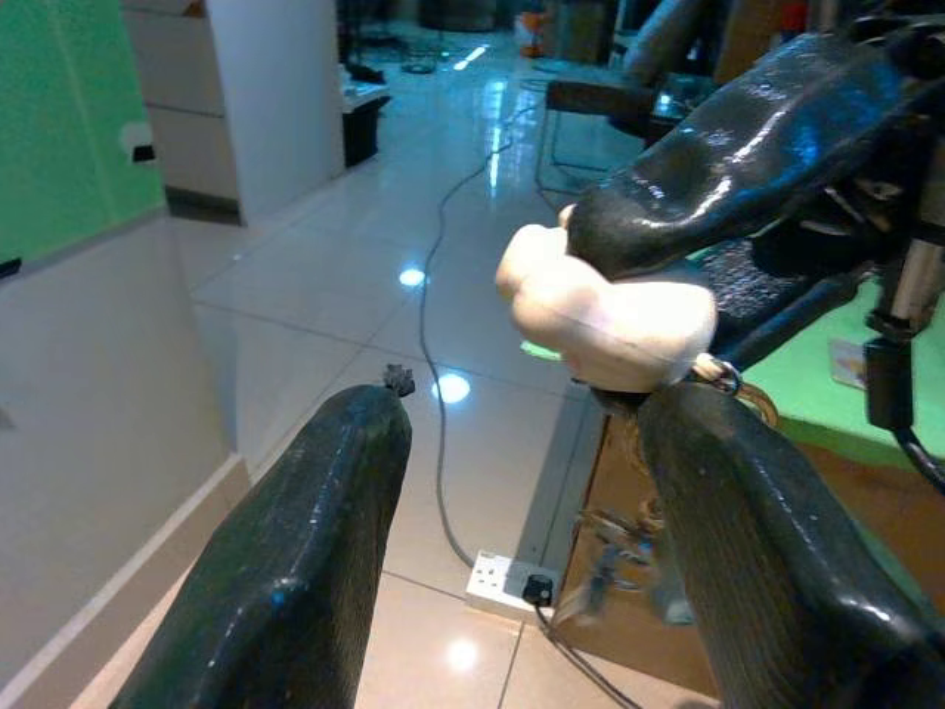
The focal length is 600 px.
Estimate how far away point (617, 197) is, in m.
0.09
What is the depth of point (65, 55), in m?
0.56
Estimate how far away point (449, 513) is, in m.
1.03
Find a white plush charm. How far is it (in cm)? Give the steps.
Position in the image: (628, 336)
Opposite edges: (497, 273), (696, 357)
Apparent size = sqrt((696 - 497)^2 + (357 - 273)^2) = 216 px
Real size ≈ 3.4 cm
Depth = focal length * real size / apparent size = 600 * 3.4 / 216 = 9.4 cm
